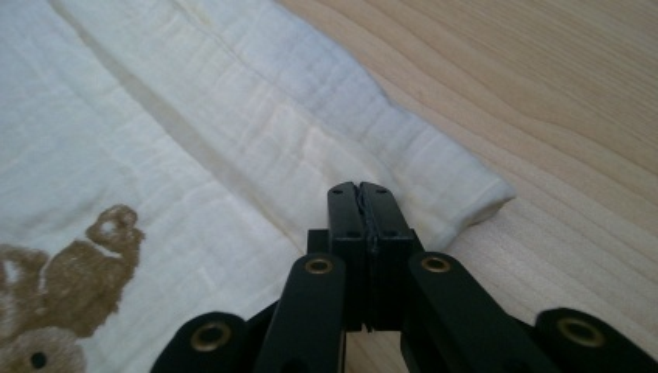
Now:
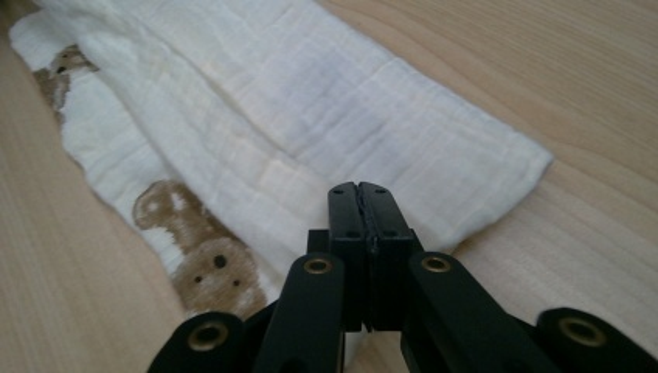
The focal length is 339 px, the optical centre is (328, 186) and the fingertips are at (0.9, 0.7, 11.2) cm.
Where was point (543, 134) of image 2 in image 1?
[515, 109]
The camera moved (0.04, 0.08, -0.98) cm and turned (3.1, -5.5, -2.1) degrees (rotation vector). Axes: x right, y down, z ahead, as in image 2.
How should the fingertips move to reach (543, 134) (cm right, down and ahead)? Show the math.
Same point in image 1: (515, 109)
Lens distortion: small
Without the rotation = (515, 109) rotated by (-3.1, 5.5, 2.1) degrees = (560, 132)
Parallax in x = 560 − 543 = 17 px
Pixels from centre = 560 − 328 = 232 px
Depth = (focal length × move right − pixels from centre × move ahead) ÷ parallax = (339 × 0.04 − 232 × (-0.98)) ÷ 17 = (13.56 − (-227.36)) ÷ 17 = 240.92 ÷ 17 = 14.2 cm
Right of the camera = (x − centre x) × depth ÷ focal length = (543 − 328) × 14.2 ÷ 339 = 9.0 cm
Down from the camera = (y − centre y) × depth ÷ focal length = (134 − 186) × 14.2 ÷ 339 = -2.2 cm
Offset = (right, down, depth) − fingertips = (9.0, -2.2, 14.2) − (0.9, 0.7, 11.2) = (8.1, -2.9, 3.0) cm
Is that point where the fingertips would close? no
